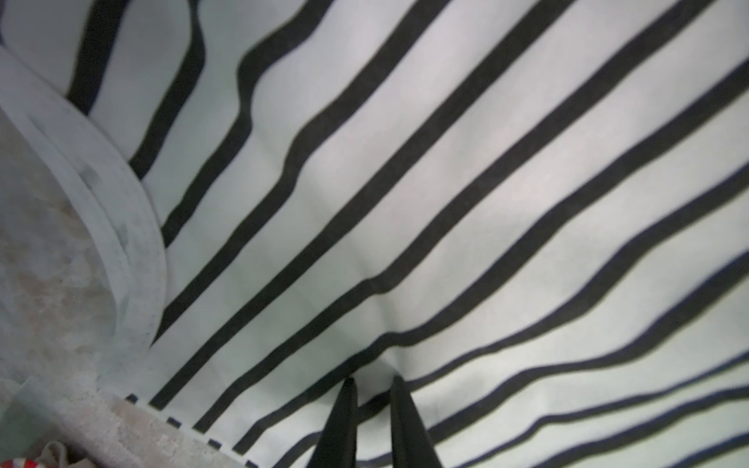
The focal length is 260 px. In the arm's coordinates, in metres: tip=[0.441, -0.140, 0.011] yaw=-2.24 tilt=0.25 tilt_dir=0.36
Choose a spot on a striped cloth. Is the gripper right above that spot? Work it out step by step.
Striped cloth: at (446, 189)
Where the gripper would land: (369, 381)
Offset right in the picture ≈ 0.021 m
Offset up in the picture ≈ 0.067 m
Picture right, in the arm's axes = (cos(yaw), sin(yaw)) = (cos(-2.24), sin(-2.24)) = (-0.620, -0.784)
Picture up, in the arm's axes = (-sin(yaw), cos(yaw)) = (0.784, -0.620)
Move = offset right × picture right + offset up × picture up = 0.021 × (-0.620, -0.784) + 0.067 × (0.784, -0.620) = (0.040, -0.058) m
Target = tip + move = (0.441, -0.140) + (0.040, -0.058) = (0.481, -0.198) m
Length of the move = √(0.040² + (-0.058)²) = 0.070 m
Lined up (within 0.02 m)? 0.070 ≥ 0.02, so no
